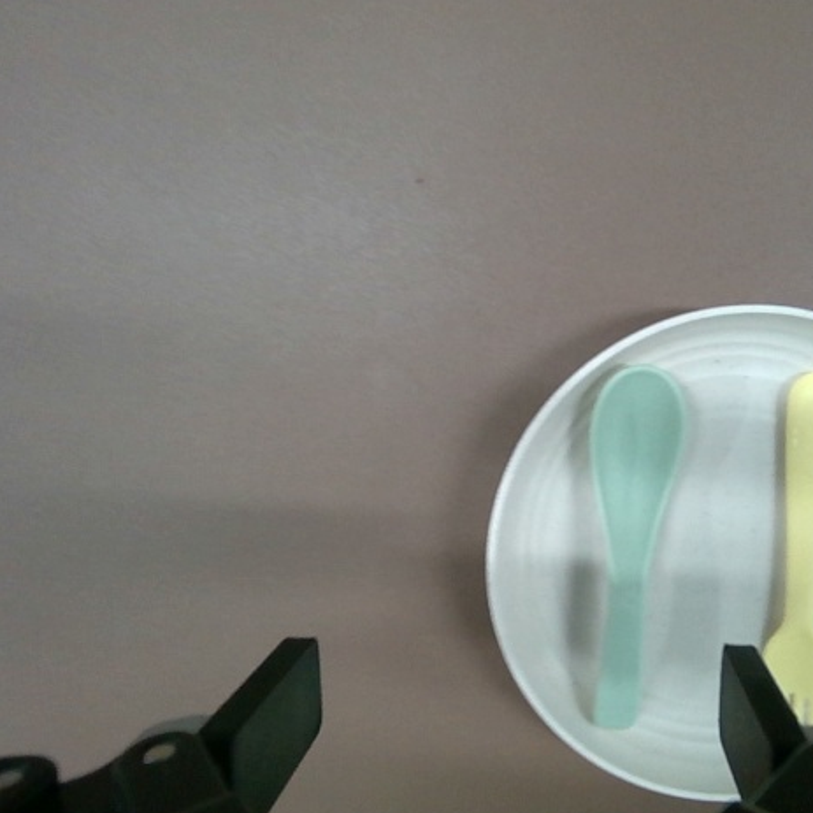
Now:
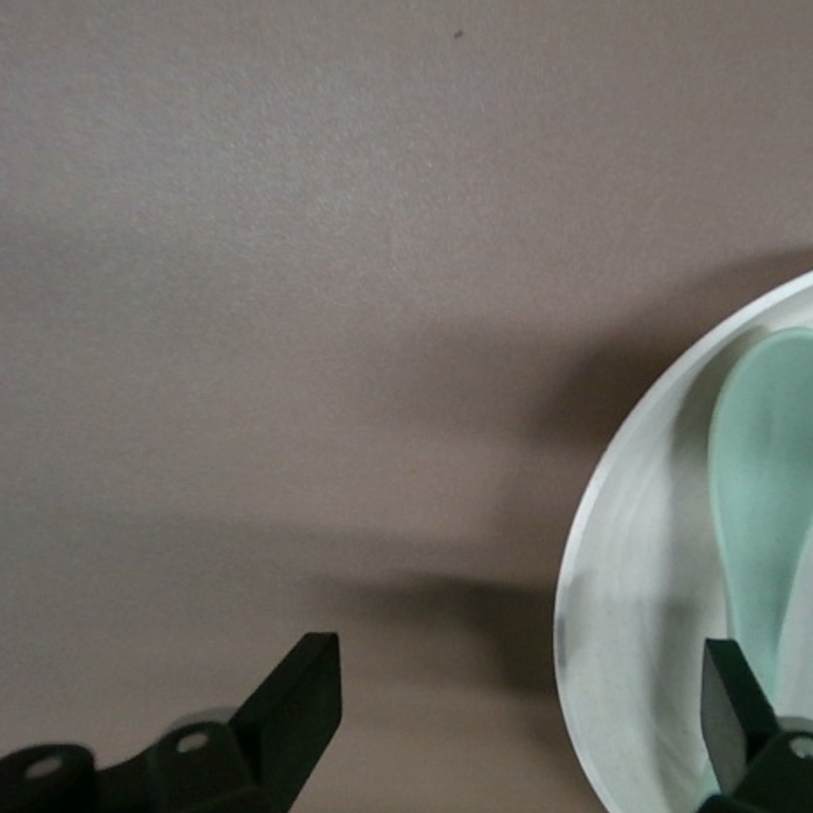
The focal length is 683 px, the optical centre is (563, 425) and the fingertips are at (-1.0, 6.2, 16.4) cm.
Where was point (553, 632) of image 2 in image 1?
[486, 583]
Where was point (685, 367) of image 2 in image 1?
[566, 392]
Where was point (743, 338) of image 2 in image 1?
[610, 371]
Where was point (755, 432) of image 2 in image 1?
[620, 438]
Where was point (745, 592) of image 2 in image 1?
[624, 552]
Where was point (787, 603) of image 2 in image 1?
[654, 559]
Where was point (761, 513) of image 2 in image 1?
[631, 495]
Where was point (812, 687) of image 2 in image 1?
[683, 621]
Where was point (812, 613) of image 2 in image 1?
[678, 565]
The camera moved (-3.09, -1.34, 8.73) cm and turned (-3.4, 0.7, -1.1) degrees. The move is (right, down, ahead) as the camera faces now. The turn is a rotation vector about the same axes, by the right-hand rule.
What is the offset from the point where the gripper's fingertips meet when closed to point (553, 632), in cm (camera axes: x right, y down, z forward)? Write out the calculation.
Same point in image 1: (486, 583)
Lens distortion: small
Without the rotation = (486, 583) rotated by (3.4, -0.7, 1.1) degrees = (476, 539)
Disparity in y = 539 - 632 = -93 px
Pixels from centre = 539 - 425 = 114 px
Depth = (focal length · move down - pixels from centre · move ahead) / disparity = (683 · (-1.34) - 114 · 8.73) / (-93) = (-915.22 - 995.22) / (-93) = -1910.44 / (-93) = 20.5 cm
Right of the camera = (x - centre x) · depth / focal length = (553 - 563) · 20.5 / 683 = -0.3 cm
Down from the camera = (y - centre y) · depth / focal length = (632 - 425) · 20.5 / 683 = 6.2 cm
From the fingertips = (right, down, depth) - fingertips = (-0.3, 6.2, 20.5) - (-1.0, 6.2, 16.4) = (0.7, 0.0, 4.1) cm
Between the fingers? no
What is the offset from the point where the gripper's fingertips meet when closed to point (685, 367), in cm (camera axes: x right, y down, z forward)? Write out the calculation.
Same point in image 1: (566, 392)
Lens distortion: small
Without the rotation = (566, 392) rotated by (3.4, -0.7, 1.1) degrees = (559, 351)
Disparity in x = 559 - 685 = -126 px
Pixels from centre = 559 - 563 = -4 px
Depth = (focal length · move right - pixels from centre · move ahead) / disparity = (683 · (-3.09) - (-4) · 8.73) / (-126) = (-2110.47 - (-34.92)) / (-126) = -2075.55 / (-126) = 16.5 cm
Right of the camera = (x - centre x) · depth / focal length = (685 - 563) · 16.5 / 683 = 2.9 cm
Down from the camera = (y - centre y) · depth / focal length = (367 - 425) · 16.5 / 683 = -1.4 cm
From the fingertips = (right, down, depth) - fingertips = (2.9, -1.4, 16.5) - (-1.0, 6.2, 16.4) = (3.9, -7.6, 0.1) cm
Between the fingers? no
